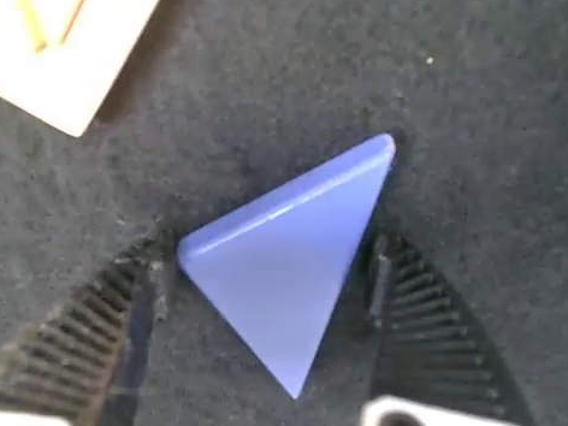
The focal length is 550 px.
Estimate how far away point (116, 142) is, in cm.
10.5
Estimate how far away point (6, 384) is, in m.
0.09
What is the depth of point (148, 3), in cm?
8.5
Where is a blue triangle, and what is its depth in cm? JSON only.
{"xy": [270, 262], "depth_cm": 11.0}
